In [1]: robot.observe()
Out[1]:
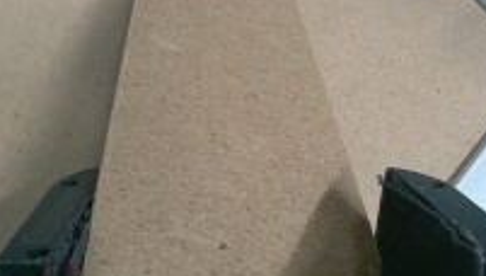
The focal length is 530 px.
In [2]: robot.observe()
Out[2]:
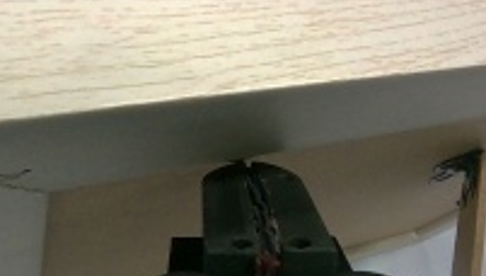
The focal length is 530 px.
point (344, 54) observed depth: 8.7 cm.
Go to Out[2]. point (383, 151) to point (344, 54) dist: 8.3 cm.
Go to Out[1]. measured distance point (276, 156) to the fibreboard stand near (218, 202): 2.1 cm.
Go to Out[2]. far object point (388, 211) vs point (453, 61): Point (388, 211).
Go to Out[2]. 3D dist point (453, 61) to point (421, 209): 18.0 cm.
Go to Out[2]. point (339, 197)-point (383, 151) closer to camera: Point (383, 151).
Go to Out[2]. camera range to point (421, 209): 25.9 cm.
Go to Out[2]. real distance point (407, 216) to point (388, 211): 2.9 cm.
